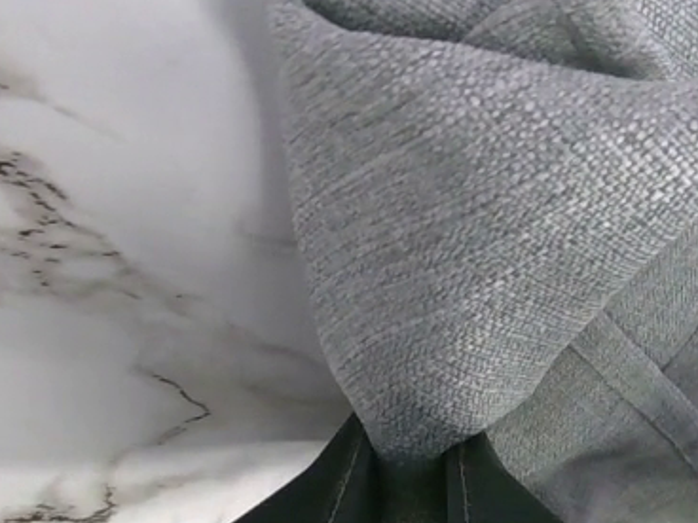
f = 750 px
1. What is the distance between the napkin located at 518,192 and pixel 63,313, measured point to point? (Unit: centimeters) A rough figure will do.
around 7 cm
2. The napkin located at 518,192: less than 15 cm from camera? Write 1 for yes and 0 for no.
1
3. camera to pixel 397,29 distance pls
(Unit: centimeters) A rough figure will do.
around 10 cm
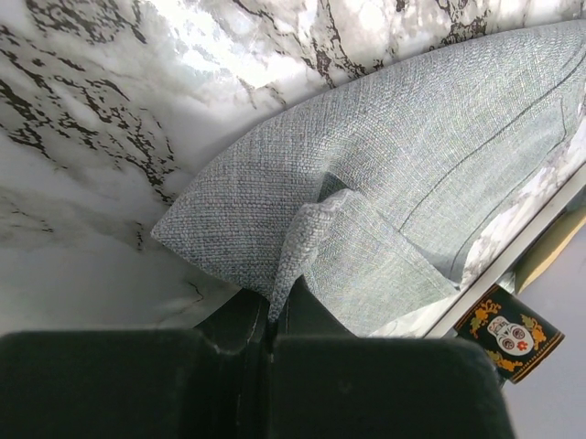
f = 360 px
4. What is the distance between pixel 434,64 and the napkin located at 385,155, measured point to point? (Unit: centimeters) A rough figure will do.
around 4 cm
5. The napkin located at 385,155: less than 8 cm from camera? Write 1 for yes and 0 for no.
0
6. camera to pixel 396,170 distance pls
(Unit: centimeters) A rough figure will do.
around 16 cm
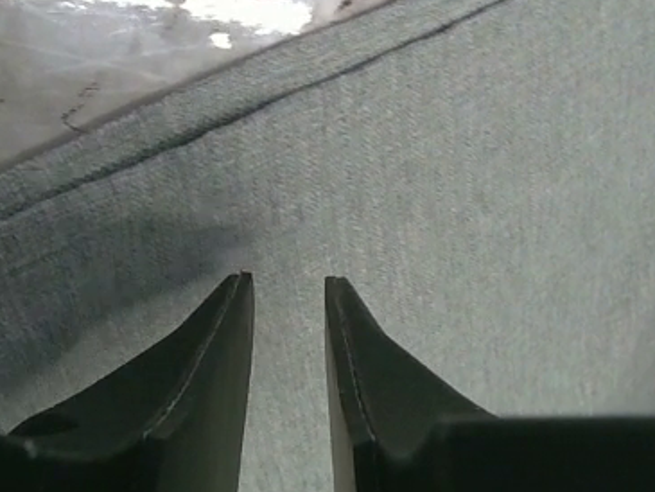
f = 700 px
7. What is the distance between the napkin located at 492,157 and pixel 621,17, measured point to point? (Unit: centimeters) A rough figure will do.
around 7 cm
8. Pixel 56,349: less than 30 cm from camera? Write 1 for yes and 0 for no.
1
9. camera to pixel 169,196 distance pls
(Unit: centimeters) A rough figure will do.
around 14 cm
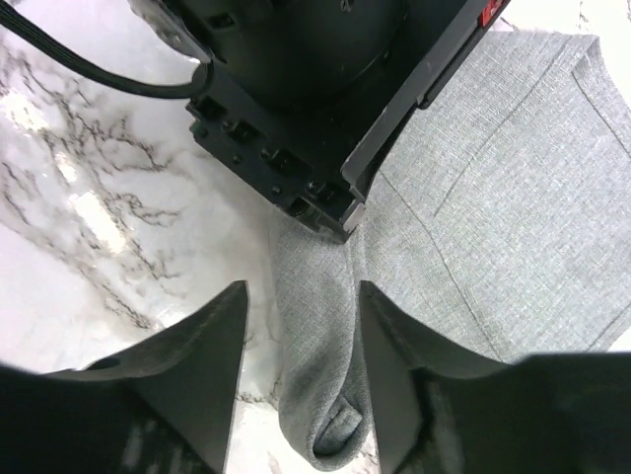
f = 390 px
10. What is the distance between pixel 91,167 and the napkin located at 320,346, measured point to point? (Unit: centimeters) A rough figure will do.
around 14 cm
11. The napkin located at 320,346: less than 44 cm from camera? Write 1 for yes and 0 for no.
1
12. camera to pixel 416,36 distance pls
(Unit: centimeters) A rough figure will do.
around 10 cm
